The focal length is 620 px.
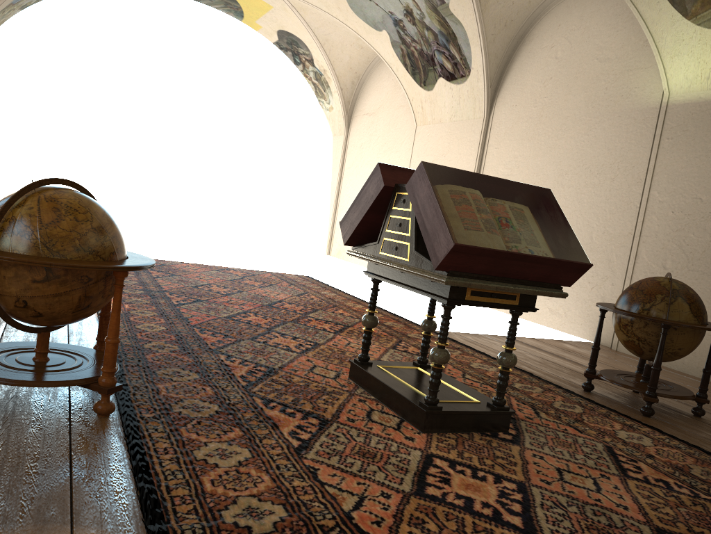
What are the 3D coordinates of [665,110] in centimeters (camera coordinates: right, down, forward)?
(493, -269, 979)

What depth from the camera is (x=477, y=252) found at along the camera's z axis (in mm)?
4119

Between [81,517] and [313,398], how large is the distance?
236 centimetres

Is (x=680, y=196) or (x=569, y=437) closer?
(x=569, y=437)

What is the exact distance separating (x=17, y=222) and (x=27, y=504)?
1.66 metres

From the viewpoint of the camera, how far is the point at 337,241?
2103 centimetres

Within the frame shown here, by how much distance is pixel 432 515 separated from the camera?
3212 mm

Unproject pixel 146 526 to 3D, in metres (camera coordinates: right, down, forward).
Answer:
(-0.93, 1.09, 2.74)

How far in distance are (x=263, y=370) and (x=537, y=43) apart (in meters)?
10.4

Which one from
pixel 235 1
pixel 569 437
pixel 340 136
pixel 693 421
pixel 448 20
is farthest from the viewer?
pixel 340 136

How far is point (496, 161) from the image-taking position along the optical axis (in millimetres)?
13688

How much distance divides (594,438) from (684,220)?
567 centimetres

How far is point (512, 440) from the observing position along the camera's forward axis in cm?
464

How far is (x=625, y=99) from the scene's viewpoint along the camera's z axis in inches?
420

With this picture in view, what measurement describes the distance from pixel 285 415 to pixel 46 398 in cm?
159

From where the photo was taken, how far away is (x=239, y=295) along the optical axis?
31.2 feet

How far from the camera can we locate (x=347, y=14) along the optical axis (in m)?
16.2

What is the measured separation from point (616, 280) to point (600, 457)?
258 inches

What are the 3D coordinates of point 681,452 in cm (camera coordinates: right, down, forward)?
(267, 141, 504)

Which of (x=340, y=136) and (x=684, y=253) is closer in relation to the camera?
(x=684, y=253)

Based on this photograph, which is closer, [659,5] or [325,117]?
[659,5]

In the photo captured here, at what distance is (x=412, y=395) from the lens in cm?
480

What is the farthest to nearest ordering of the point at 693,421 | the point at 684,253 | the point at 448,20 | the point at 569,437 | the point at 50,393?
the point at 448,20 → the point at 684,253 → the point at 693,421 → the point at 569,437 → the point at 50,393
